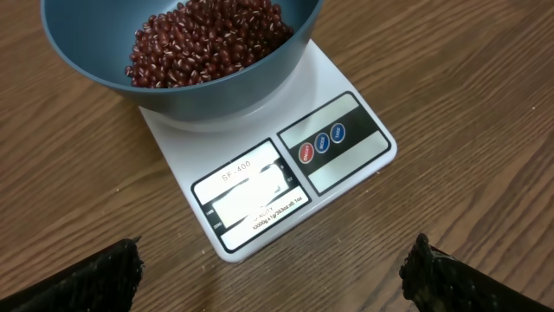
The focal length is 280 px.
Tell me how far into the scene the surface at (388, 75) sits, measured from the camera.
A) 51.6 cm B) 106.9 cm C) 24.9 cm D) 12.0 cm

C) 24.9 cm

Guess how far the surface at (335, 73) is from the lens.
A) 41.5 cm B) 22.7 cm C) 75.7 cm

B) 22.7 cm

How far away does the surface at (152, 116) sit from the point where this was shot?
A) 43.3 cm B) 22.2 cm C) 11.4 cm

B) 22.2 cm

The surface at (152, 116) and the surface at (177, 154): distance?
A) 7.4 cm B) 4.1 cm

B) 4.1 cm

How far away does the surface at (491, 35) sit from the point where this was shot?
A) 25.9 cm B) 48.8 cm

A) 25.9 cm

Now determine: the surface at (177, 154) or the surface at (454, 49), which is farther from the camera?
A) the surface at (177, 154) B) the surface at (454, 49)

B) the surface at (454, 49)

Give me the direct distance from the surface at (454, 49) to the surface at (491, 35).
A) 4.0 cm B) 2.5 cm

A) 4.0 cm

